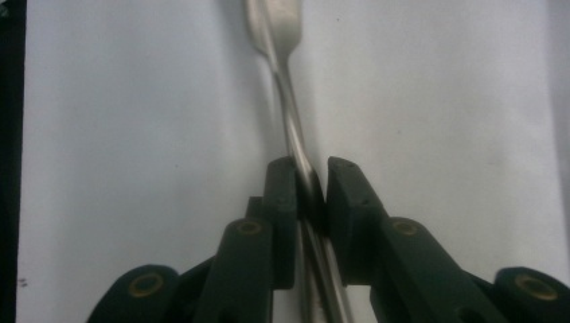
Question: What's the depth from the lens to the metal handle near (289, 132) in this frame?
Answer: 0.117 m

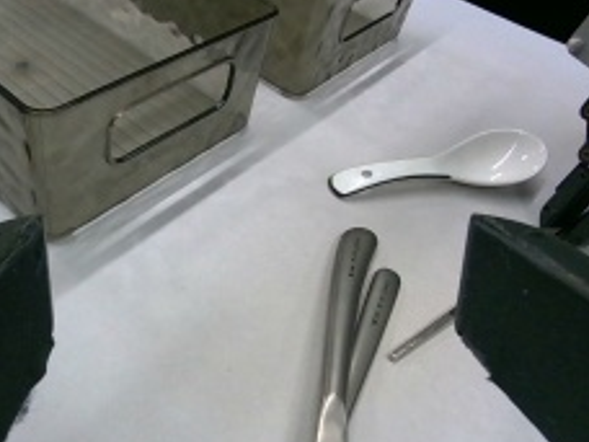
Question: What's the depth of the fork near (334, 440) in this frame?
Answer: 0.208 m

